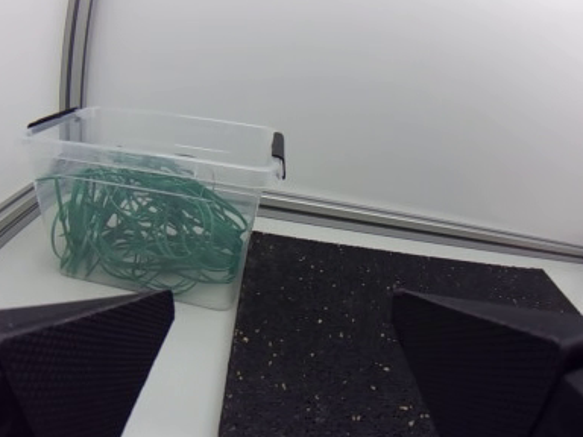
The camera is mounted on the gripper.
Input: Camera-to-bin at (152, 202) range in mm? Don't guess: give 'unknown' if it isn't shown.
Output: I'd estimate 300 millimeters.
Input: Tell me the distance between the spot at (365, 210) and the spot at (79, 49). I need it in mm.
Output: approx 601 millimeters
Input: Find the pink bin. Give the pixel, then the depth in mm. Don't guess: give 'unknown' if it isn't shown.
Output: unknown
